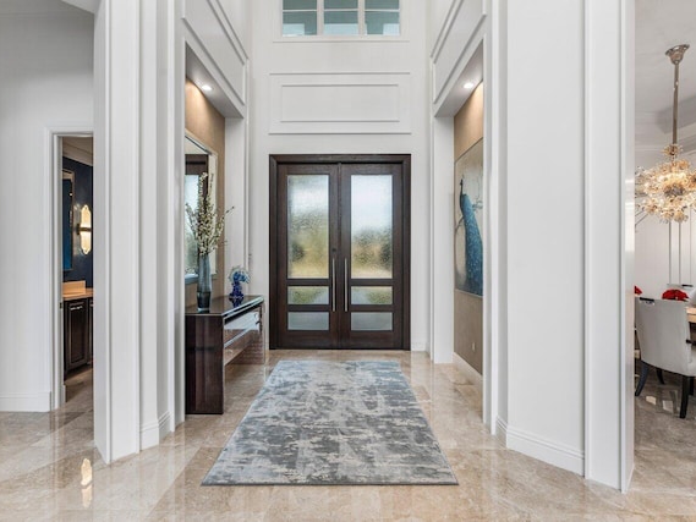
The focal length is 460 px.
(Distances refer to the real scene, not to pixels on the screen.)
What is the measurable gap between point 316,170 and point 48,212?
3145 millimetres

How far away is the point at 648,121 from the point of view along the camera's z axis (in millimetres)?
7093

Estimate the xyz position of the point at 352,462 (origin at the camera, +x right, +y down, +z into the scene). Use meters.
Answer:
(0.03, 1.16, 2.63)

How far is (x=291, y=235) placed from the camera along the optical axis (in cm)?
588

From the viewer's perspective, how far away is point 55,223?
3.54m

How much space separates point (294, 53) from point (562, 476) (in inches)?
211

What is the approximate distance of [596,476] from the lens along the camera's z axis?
2448mm

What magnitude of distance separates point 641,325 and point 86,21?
5.26 metres

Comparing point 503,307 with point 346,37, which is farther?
point 346,37

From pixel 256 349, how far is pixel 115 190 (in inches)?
111

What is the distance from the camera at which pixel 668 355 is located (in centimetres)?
373

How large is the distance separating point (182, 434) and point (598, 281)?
272 centimetres

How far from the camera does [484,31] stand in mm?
3241

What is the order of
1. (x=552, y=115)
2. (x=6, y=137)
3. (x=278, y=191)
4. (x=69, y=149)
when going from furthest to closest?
(x=278, y=191) → (x=69, y=149) → (x=6, y=137) → (x=552, y=115)

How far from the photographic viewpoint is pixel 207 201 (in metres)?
4.44

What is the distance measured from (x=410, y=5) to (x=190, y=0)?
3351mm

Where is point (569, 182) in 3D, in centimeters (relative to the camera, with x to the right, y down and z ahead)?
(125, -44, 261)

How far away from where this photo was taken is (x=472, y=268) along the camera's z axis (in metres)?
4.46

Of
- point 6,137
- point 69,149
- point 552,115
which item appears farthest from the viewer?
point 69,149

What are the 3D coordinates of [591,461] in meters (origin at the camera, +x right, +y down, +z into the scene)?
(1.30, 1.07, 2.47)

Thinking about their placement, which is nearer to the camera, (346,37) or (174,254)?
(174,254)

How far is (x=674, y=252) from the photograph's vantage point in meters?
7.38
